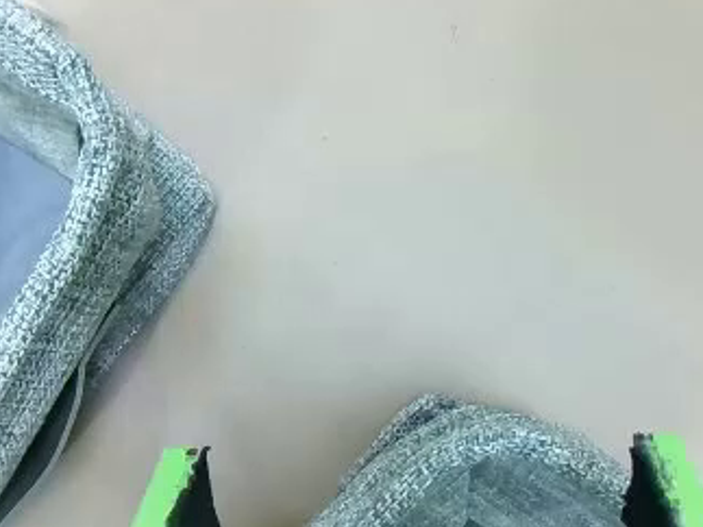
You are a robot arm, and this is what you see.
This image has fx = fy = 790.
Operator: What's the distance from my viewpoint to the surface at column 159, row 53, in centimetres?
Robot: 27.5 centimetres
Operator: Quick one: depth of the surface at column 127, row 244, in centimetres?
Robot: 18.7 centimetres
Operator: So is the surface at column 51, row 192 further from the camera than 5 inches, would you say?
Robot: yes
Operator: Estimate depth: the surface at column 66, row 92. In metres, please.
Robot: 0.163 metres
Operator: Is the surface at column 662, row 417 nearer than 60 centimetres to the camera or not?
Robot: yes
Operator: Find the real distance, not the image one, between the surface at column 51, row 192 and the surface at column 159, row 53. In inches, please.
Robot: 2.5 inches
